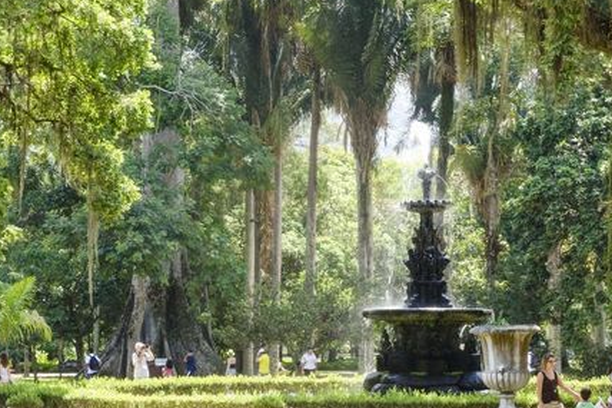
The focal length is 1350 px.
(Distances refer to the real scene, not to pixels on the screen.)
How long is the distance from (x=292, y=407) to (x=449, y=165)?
79.5 ft

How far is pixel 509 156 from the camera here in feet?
130

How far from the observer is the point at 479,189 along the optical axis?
133 ft

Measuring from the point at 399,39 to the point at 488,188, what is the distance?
5.17 m

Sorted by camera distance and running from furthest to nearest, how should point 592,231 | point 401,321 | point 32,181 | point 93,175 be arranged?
point 32,181 > point 592,231 > point 401,321 > point 93,175

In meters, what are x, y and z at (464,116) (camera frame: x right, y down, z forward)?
(3.93, -2.16, 33.51)

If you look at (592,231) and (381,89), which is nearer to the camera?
(592,231)

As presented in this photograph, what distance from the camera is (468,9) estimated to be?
14973 millimetres

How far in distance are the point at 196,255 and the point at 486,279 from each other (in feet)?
28.8

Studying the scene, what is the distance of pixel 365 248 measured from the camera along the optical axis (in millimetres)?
41984

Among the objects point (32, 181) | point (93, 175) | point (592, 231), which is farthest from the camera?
point (32, 181)

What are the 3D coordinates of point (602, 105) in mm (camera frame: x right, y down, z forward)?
(7301, -2427, 33151)

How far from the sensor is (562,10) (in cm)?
1420

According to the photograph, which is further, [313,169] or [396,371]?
[313,169]

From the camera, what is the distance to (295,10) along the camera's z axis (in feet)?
135

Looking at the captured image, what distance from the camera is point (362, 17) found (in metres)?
39.8

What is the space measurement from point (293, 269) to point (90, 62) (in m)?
42.8

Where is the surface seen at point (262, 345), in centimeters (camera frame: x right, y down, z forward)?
(-124, 402, 3816)

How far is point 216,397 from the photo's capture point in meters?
20.3

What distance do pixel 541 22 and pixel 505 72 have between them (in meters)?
0.72

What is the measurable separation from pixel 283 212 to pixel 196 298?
2423 cm

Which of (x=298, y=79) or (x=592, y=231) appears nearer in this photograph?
(x=592, y=231)

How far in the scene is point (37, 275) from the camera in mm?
34477
